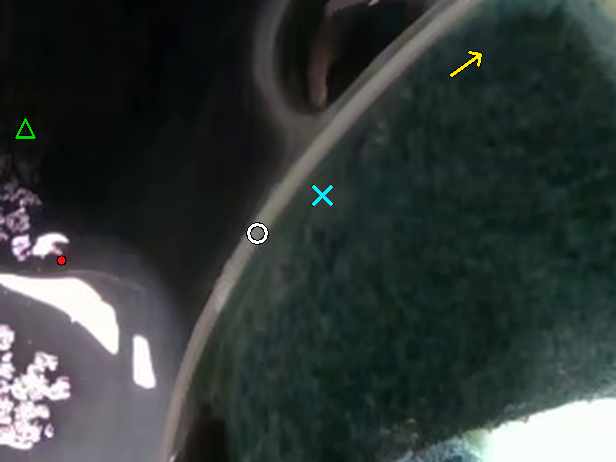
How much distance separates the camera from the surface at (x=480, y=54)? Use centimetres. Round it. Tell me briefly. Depth: 10 cm.
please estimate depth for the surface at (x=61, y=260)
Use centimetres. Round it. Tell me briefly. 10 cm.
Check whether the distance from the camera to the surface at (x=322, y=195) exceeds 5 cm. yep
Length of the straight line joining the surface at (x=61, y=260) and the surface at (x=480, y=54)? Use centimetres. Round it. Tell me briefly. I get 6 cm.
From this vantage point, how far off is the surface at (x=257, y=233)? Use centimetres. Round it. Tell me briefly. About 10 cm.
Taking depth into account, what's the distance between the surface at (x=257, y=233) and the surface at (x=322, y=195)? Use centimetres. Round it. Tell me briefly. Just about 1 cm.
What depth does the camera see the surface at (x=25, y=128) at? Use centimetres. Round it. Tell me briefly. 9 cm, roughly.
